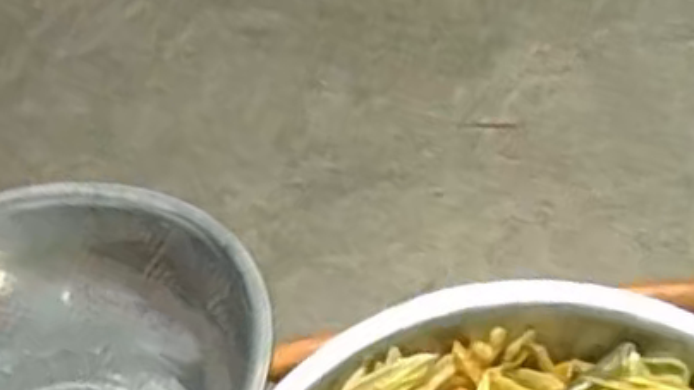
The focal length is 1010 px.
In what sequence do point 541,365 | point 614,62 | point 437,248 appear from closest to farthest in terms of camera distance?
1. point 541,365
2. point 437,248
3. point 614,62

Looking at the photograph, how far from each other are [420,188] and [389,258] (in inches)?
5.08

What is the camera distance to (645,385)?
53.5 cm

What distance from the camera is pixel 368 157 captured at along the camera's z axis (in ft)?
4.671

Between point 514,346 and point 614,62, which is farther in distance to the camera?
point 614,62

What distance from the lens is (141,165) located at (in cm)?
148.8

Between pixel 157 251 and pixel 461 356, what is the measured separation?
0.797ft

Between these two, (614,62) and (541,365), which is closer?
(541,365)

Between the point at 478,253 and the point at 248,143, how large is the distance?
1.312 ft

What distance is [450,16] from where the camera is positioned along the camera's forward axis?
1660mm

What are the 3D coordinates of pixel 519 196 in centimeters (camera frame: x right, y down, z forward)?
(23.1, 0.3, 134.5)

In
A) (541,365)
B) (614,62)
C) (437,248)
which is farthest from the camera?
(614,62)

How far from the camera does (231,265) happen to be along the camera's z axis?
2.088 feet

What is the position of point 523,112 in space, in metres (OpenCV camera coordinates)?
(0.257, -0.118, 1.479)

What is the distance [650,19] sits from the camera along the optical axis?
161.9 centimetres

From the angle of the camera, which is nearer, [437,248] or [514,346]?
[514,346]

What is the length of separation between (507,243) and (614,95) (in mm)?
350

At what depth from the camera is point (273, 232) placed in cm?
133.2

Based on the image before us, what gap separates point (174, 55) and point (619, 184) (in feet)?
2.442

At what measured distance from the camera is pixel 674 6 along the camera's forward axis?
164.3cm

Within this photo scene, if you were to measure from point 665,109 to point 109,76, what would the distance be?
33.73 inches

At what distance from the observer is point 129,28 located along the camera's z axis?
68.53 inches

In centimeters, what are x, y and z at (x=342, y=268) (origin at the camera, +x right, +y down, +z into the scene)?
(-0.4, 9.4, 127.5)
